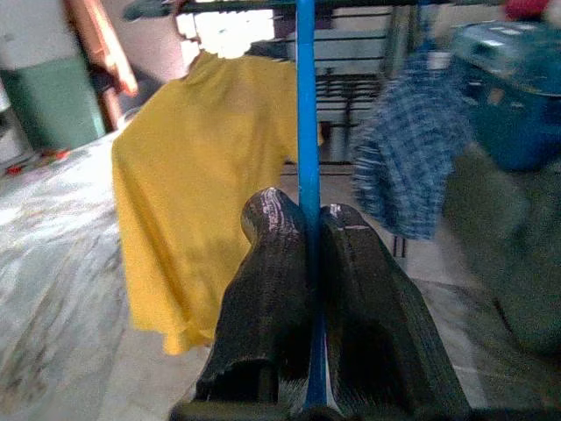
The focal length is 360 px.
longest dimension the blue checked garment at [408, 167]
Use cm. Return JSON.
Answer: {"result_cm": 28.2}
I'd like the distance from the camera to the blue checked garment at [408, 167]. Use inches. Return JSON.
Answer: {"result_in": 20.4}
